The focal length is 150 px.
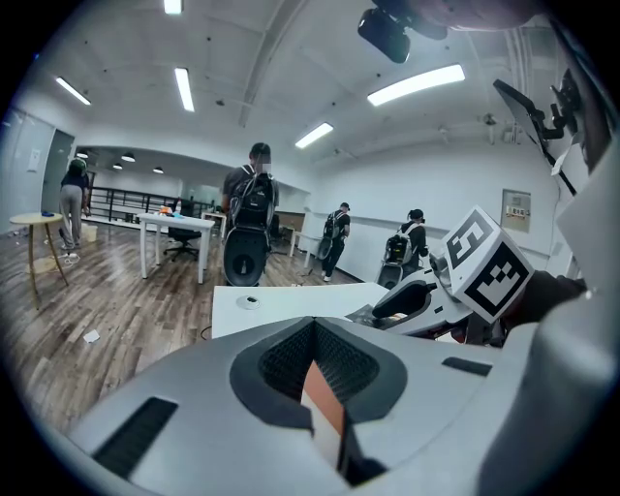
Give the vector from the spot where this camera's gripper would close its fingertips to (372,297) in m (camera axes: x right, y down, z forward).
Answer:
(0.247, 0.167, 0.471)

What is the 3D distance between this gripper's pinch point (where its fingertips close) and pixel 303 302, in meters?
0.35

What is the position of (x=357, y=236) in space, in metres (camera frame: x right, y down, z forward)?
(1.060, -0.220, 3.331)

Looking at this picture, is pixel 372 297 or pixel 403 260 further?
pixel 403 260

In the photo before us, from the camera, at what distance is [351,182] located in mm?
3523

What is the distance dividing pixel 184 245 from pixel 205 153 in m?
2.46

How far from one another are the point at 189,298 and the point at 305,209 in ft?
14.45

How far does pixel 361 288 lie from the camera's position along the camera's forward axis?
0.68 metres

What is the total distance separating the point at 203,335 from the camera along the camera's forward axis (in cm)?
88.2

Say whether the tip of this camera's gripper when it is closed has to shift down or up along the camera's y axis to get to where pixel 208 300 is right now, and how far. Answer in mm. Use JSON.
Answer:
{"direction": "down", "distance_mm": 520}

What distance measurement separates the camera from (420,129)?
1.76 metres

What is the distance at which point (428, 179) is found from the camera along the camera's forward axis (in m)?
2.03

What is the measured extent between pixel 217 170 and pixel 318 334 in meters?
4.86

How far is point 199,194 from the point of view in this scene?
137.37 inches

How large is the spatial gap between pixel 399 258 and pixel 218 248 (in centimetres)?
353.2

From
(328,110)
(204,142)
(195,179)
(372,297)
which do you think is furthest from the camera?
(195,179)

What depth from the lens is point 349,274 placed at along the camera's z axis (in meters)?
3.44

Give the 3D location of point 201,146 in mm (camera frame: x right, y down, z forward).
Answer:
(-2742, -2454, 2673)

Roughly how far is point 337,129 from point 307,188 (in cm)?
214.7

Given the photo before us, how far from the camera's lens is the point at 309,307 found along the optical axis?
41.3cm

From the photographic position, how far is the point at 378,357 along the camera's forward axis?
0.05 metres

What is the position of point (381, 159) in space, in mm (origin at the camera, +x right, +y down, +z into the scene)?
(1533, -1945, 2823)

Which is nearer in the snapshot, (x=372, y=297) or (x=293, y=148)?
(x=372, y=297)

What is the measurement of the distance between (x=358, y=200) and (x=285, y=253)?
97.40 inches

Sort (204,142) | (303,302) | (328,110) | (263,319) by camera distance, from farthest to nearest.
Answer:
(204,142)
(328,110)
(303,302)
(263,319)

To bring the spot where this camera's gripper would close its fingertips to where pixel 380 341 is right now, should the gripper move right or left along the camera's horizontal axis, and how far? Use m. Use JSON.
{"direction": "right", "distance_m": 0.026}

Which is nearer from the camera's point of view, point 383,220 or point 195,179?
point 383,220
